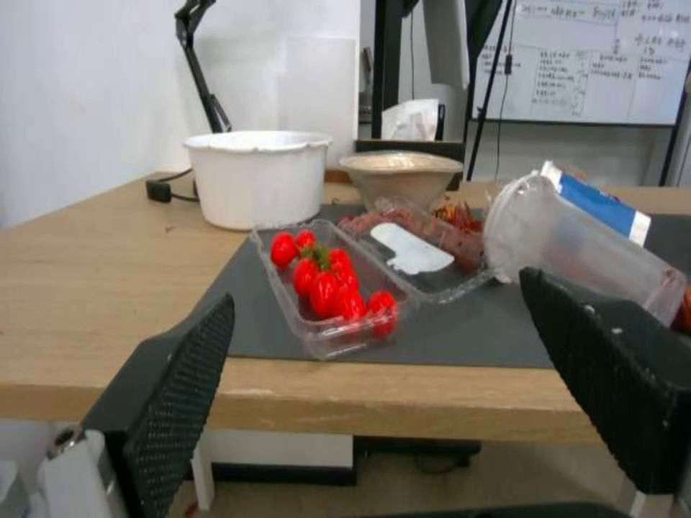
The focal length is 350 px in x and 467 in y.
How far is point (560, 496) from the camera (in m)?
1.066
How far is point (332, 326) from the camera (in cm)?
22.9
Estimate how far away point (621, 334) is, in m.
0.081
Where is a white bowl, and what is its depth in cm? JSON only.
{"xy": [260, 178], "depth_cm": 45.2}
